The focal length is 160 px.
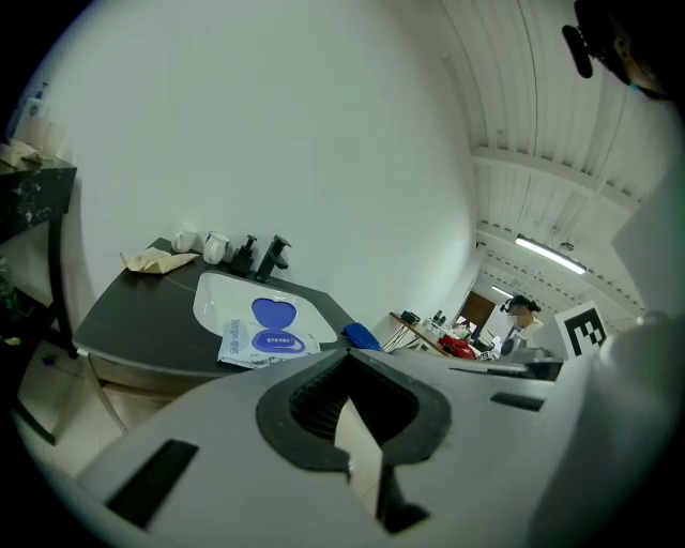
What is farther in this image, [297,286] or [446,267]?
[446,267]

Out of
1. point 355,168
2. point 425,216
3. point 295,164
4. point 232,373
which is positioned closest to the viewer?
point 232,373

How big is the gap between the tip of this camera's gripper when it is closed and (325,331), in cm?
47.0

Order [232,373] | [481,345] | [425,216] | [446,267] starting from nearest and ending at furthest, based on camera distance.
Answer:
[232,373], [425,216], [446,267], [481,345]

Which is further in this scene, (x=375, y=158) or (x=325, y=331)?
(x=375, y=158)

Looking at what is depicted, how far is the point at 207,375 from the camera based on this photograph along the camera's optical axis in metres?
0.175

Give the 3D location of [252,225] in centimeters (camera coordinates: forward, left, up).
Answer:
(53.7, 33.9, 17.5)

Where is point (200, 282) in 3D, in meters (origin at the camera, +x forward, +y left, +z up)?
(0.357, 0.392, -0.026)

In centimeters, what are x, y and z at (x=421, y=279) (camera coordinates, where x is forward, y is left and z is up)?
(170.2, -86.1, -8.2)

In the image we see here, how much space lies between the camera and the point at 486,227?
2.566 metres

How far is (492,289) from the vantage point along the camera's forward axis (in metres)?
4.065

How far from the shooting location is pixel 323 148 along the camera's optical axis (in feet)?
1.806

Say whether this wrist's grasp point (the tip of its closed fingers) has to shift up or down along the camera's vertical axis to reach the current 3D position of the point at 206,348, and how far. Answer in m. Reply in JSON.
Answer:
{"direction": "down", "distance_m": 0.076}

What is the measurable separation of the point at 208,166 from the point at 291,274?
21.18 inches

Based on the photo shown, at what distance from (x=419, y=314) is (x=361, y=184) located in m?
2.085

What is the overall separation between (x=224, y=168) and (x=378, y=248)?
89.7 centimetres

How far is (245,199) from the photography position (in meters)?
0.483

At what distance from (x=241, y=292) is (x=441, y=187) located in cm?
162.2

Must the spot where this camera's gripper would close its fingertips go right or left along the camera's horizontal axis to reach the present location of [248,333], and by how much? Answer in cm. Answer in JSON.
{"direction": "left", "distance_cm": 19.3}

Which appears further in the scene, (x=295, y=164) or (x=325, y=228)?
(x=325, y=228)

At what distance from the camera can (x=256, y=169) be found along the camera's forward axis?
457 mm

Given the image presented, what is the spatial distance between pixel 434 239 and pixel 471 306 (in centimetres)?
467.6

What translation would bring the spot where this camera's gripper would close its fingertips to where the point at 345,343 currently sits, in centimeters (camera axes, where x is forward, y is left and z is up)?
(40.9, 0.4, -18.5)

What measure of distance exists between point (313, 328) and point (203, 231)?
50.7 cm

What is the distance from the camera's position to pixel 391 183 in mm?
846

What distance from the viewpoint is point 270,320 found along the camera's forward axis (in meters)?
0.344

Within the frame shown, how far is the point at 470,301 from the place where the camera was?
14.807 ft
